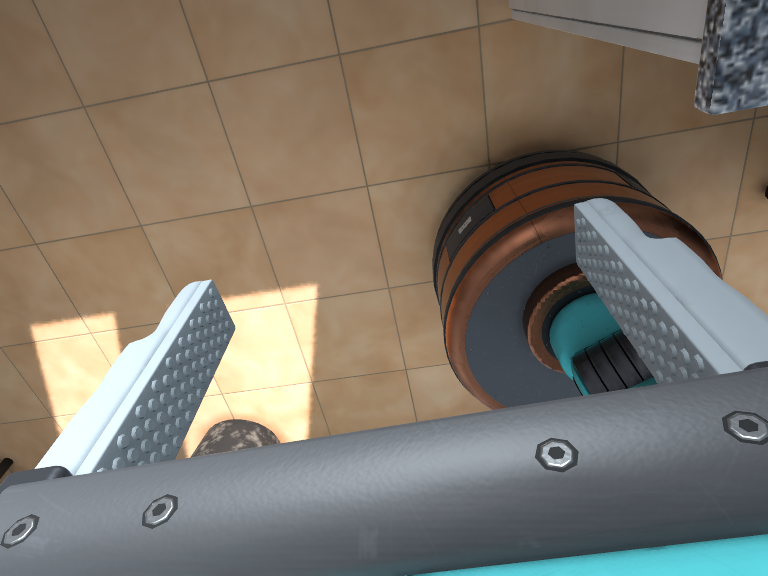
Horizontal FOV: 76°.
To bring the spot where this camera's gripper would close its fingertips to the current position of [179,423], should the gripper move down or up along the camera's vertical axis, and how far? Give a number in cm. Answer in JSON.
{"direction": "down", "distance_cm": 3.9}

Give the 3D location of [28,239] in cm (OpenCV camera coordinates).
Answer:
(-105.1, -14.3, 144.8)

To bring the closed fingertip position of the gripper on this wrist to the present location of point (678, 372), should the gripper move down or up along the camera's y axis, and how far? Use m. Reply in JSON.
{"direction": "down", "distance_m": 0.021}

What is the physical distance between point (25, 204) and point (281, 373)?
0.907 metres

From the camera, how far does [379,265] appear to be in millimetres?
1480

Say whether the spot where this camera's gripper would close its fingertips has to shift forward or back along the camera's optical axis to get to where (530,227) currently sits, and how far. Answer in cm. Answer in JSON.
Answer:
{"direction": "forward", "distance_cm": 79.5}

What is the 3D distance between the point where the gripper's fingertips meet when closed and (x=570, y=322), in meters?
0.857

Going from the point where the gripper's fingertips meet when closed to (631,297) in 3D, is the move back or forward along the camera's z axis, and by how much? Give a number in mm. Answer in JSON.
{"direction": "back", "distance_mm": 43}

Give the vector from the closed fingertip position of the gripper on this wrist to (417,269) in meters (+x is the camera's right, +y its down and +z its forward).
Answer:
(0.099, -0.051, 1.333)

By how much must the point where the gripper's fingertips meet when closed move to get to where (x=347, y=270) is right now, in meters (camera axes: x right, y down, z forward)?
(-0.113, -0.048, 1.337)

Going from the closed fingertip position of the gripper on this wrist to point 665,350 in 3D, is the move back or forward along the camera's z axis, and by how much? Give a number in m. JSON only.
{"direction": "back", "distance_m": 0.056}

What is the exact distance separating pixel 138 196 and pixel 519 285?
1065 millimetres

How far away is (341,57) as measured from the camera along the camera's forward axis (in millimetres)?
1183

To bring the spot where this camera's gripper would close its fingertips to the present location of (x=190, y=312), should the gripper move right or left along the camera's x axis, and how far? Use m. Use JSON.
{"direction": "left", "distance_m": 0.057}

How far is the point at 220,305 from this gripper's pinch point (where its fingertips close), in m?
0.055

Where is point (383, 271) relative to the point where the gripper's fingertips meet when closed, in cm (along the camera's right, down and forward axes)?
(-0.4, -4.5, 133.8)

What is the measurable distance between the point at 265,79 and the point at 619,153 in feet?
3.062

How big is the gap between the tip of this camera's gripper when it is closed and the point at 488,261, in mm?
855

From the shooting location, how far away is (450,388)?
68.29 inches

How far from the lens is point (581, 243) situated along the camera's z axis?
5.51 inches
